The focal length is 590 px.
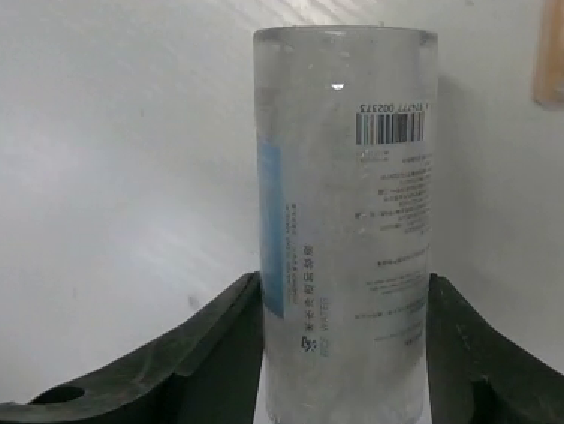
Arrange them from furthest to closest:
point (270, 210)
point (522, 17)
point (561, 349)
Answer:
point (561, 349) > point (522, 17) > point (270, 210)

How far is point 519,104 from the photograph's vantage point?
0.174 meters

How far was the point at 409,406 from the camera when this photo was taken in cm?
14.0

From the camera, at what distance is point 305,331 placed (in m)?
0.132

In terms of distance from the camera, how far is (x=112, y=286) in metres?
0.204

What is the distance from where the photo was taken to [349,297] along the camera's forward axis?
12.8 centimetres

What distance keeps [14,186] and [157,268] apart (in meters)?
0.052

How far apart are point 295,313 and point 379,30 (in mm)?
64

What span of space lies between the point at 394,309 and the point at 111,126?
11.0cm

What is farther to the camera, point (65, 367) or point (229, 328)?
point (65, 367)

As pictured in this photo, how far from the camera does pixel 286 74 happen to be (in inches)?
4.79

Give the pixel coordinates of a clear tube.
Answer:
(343, 249)

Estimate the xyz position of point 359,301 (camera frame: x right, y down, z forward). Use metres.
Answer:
(0.017, 0.020, 0.128)

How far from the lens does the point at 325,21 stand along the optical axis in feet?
0.576

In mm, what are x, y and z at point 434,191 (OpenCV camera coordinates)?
(49, -7, 183)

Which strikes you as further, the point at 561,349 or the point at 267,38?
the point at 561,349

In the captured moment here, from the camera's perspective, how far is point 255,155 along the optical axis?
0.188 m

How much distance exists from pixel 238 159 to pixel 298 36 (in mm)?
74
